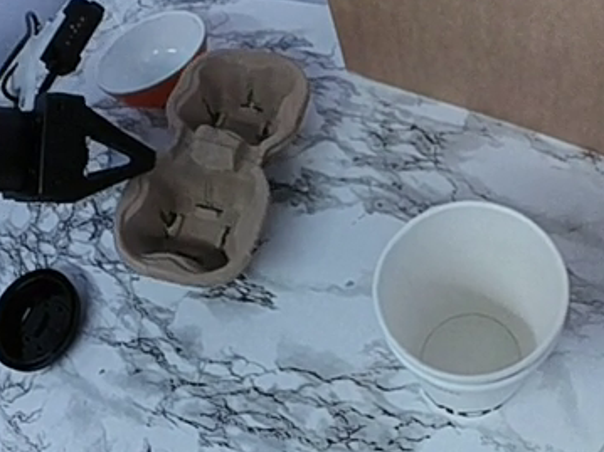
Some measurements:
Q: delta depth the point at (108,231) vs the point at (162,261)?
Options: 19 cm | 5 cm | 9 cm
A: 9 cm
